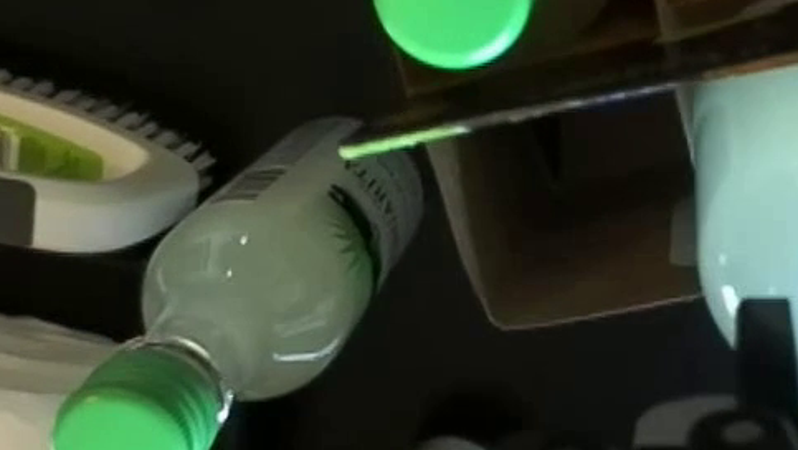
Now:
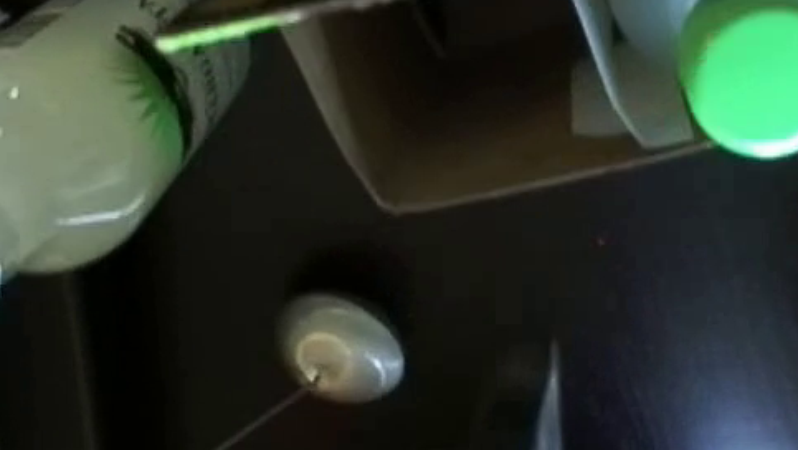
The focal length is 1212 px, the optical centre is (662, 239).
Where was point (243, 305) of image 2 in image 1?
[375, 440]
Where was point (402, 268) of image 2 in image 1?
[526, 419]
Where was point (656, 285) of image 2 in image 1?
out of view
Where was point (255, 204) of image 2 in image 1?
[401, 347]
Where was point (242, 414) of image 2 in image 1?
out of view
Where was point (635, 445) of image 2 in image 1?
out of view
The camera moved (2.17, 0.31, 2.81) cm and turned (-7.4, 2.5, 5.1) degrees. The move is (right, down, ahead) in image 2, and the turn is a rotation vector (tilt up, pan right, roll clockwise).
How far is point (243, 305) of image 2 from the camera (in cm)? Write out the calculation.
Match in image 1: (375, 440)
Lens distortion: small
Corrected for the turn = (375, 440) rotated by (7.4, -2.5, -5.1) degrees = (335, 310)
Parallax in x = 335 - 243 = 92 px
Pixels from centre = 335 - 662 = -327 px
Depth = (focal length * move right - pixels from centre * move ahead) / parallax = (1212 * 2.17 - (-327) * 2.81) / 92 = (2630.04 - (-918.87)) / 92 = 3548.91 / 92 = 38.6 cm
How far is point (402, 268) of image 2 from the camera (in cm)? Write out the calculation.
Match in image 1: (526, 419)
Lens distortion: small
Corrected for the turn = (526, 419) rotated by (7.4, -2.5, -5.1) degrees = (484, 276)
Parallax in x = 484 - 402 = 82 px
Pixels from centre = 484 - 662 = -178 px
Depth = (focal length * move right - pixels from centre * move ahead) / parallax = (1212 * 2.17 - (-178) * 2.81) / 82 = (2630.04 - (-500.18)) / 82 = 3130.22 / 82 = 38.2 cm
